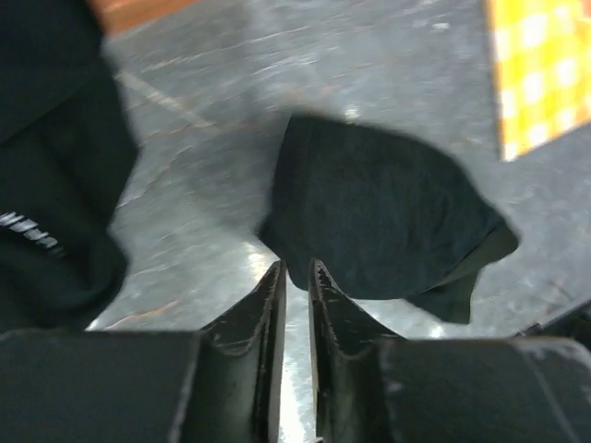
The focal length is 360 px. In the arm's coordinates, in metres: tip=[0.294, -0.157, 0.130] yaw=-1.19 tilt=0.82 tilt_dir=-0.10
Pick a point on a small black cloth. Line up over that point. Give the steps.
Small black cloth: pixel (370, 202)
Where the gripper would land: (225, 223)
Gap right in the image ~ 0.117 m
Gap up in the image ~ 0.009 m
Image right, in the arm's axes = (cos(yaw), sin(yaw)) = (cos(-1.19), sin(-1.19)) = (0.372, -0.928)
Image up, in the arm's axes = (-sin(yaw), cos(yaw)) = (0.928, 0.372)
Move = gap right * image right + gap up * image up = 0.117 * (0.372, -0.928) + 0.009 * (0.928, 0.372) = (0.052, -0.105) m
Target = tip + move = (0.294, -0.157) + (0.052, -0.105) = (0.346, -0.262) m
Distance to move = sqrt(0.052**2 + (-0.105)**2) = 0.117 m
Lined up already (within 0.02 m)? 0.117 >= 0.02, so no
